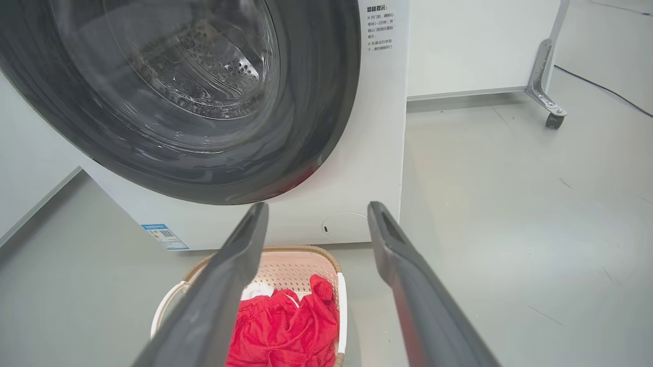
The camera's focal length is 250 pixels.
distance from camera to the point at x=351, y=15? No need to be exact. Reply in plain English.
Around 28 centimeters.
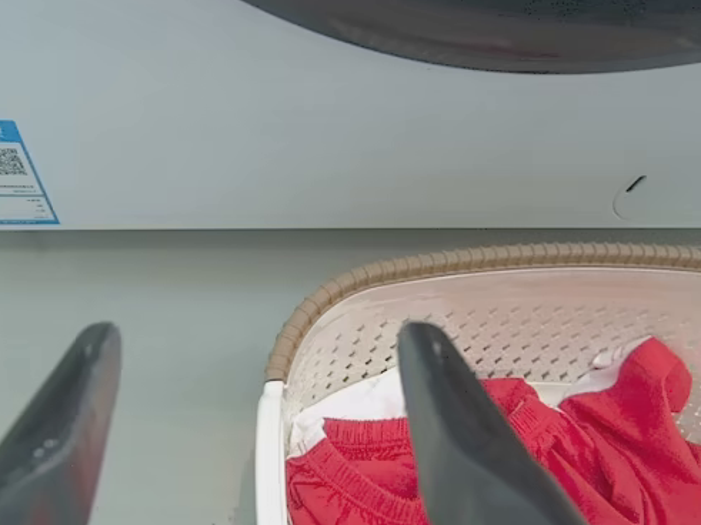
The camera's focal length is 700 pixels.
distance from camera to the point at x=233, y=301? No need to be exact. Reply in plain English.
Around 48 centimeters.
